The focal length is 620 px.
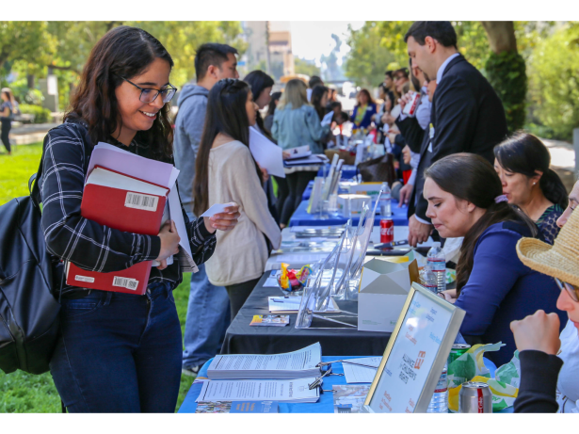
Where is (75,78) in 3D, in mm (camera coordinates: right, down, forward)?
(-12853, -8334, 38017)

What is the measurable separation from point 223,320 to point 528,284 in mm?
2085

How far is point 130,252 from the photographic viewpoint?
5.34ft

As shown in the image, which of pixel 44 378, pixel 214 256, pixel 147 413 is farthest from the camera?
pixel 44 378

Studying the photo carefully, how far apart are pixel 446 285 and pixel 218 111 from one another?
1.52 metres

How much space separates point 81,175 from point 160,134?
0.42 meters

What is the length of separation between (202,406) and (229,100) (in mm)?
2075

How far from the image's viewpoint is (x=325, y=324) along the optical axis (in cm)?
232

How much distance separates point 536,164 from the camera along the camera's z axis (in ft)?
10.4

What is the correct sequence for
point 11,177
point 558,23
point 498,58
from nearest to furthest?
point 498,58
point 11,177
point 558,23

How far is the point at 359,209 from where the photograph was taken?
4.78 meters

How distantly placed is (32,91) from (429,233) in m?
35.4

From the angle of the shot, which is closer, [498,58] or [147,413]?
[147,413]

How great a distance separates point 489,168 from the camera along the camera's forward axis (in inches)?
103

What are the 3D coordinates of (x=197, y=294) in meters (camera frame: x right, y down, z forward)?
(-0.58, 0.48, 3.92)

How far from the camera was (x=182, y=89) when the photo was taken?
4291mm

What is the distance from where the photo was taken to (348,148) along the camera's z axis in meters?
9.79

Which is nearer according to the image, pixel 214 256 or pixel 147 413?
pixel 147 413

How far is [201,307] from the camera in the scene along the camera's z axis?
12.8 feet

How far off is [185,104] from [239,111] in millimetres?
921

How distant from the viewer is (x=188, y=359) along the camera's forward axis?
388 cm

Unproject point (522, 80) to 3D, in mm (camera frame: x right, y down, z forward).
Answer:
(4326, -2530, 11366)

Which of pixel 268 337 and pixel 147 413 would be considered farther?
pixel 268 337
